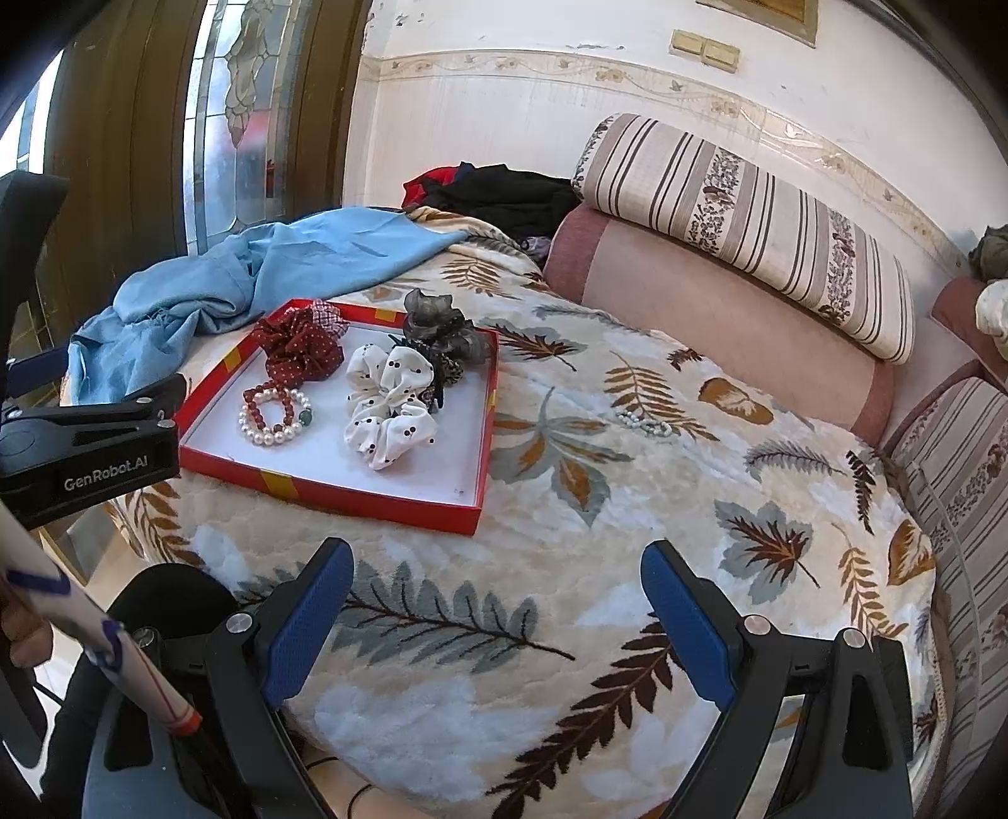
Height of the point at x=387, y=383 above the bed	6.1 cm
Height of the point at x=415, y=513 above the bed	2.1 cm
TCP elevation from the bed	11.7 cm
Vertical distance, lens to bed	22.8 cm
